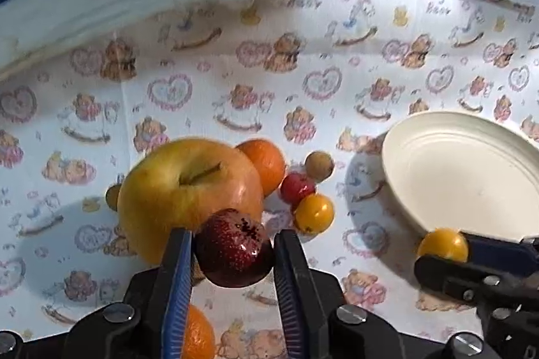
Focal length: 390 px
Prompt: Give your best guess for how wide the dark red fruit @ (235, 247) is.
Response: 2.2 cm

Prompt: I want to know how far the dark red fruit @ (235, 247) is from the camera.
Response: 11.3 cm

